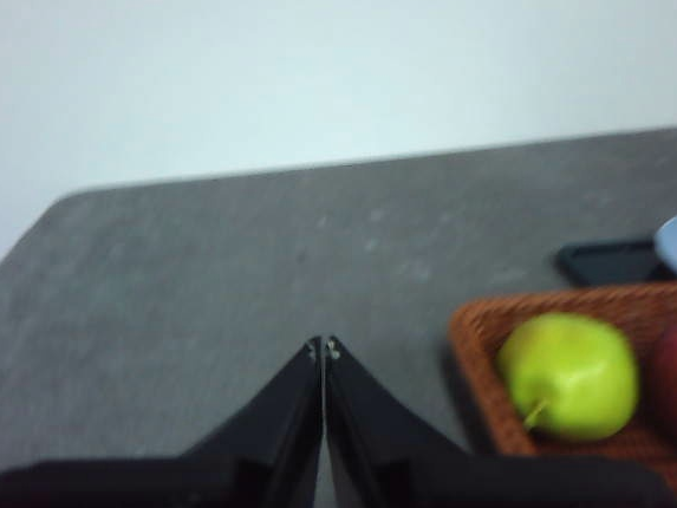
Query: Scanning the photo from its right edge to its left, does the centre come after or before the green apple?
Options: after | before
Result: after
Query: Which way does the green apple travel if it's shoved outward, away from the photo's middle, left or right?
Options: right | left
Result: right
